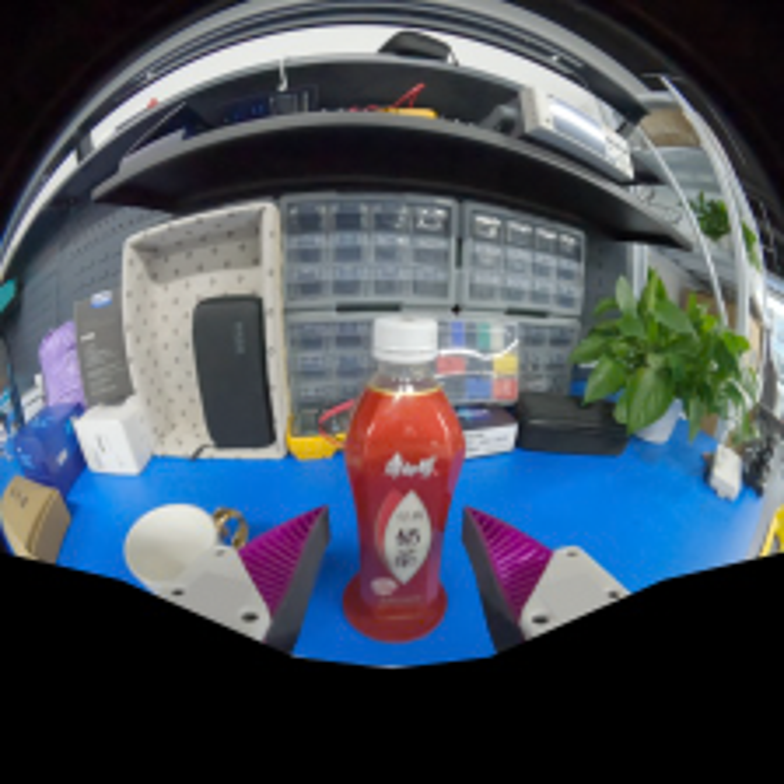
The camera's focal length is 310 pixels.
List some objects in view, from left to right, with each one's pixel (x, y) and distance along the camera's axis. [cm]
- beige fabric storage box: [166, 267], 35.2 cm
- black case: [229, 344], 34.8 cm
- clear plastic drawer cabinet: [337, 250], 42.2 cm
- red plastic bottle: [404, 449], 13.1 cm
- small white box: [488, 432], 42.5 cm
- clear plastic drawer cabinet: [505, 260], 46.8 cm
- black case: [568, 425], 40.9 cm

